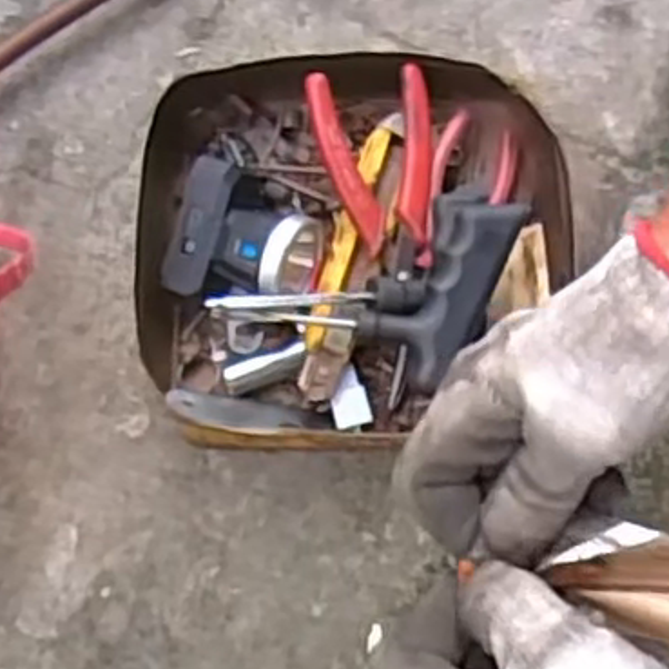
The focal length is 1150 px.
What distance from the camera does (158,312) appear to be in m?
0.569

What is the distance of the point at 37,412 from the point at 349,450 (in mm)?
161

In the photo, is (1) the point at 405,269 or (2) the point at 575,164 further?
(2) the point at 575,164

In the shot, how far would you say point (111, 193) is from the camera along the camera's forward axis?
0.623 metres

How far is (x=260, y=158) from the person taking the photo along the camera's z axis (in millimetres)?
611

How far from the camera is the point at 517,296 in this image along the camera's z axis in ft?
1.961

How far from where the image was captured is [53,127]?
63.0cm

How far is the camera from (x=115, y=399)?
59.7 centimetres

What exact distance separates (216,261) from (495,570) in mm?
234

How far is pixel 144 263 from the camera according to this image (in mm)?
575

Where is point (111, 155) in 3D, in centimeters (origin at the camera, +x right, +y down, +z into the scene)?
(-12.3, -9.9, 62.6)

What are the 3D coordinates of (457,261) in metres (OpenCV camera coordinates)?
(0.058, -0.035, 0.544)

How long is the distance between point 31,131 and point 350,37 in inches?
7.34

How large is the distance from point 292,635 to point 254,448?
0.305 feet

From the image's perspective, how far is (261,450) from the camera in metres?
0.595

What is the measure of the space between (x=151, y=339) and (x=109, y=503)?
8.7 centimetres

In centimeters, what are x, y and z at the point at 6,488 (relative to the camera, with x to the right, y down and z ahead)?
(-16.6, 7.7, 58.9)

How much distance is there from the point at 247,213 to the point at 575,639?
0.280 metres

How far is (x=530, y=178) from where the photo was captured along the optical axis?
61.1 centimetres
